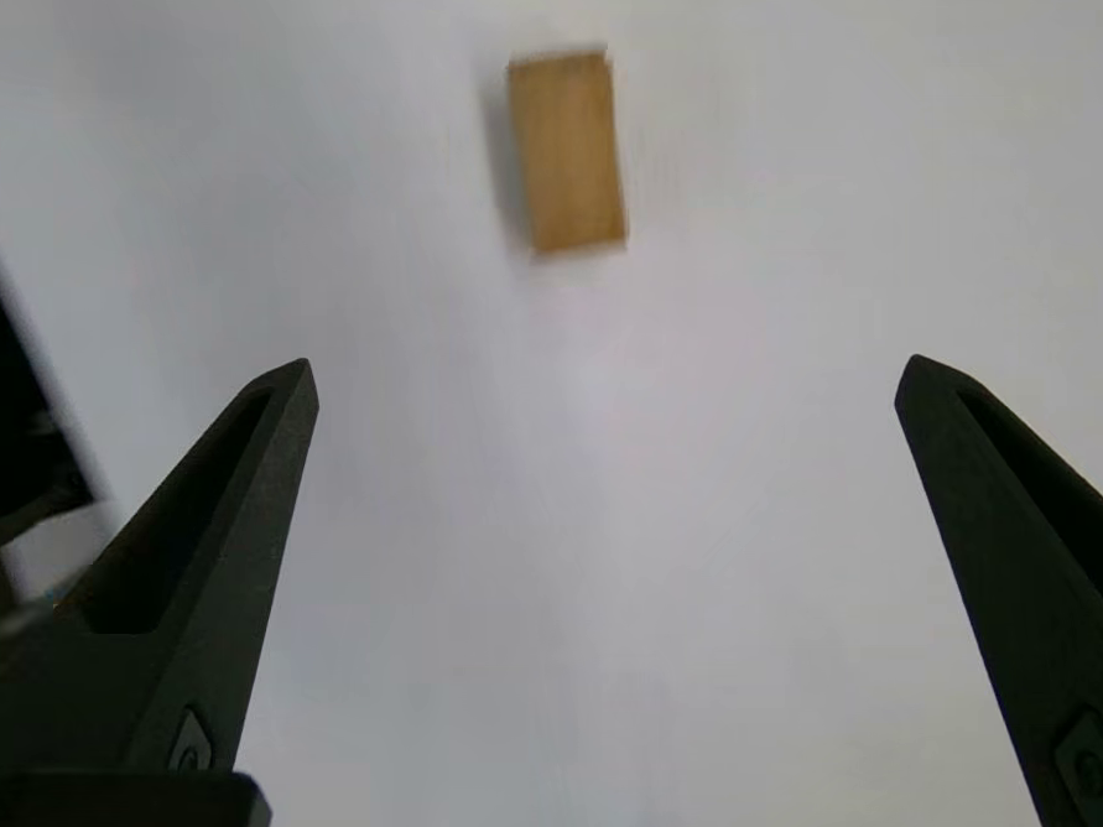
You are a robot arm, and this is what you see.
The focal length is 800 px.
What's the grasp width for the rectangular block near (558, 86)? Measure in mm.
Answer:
I'd put it at 34 mm.
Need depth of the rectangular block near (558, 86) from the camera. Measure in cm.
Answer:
Around 26.9 cm.
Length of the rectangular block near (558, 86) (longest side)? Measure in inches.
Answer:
Around 2.5 in, longest side.
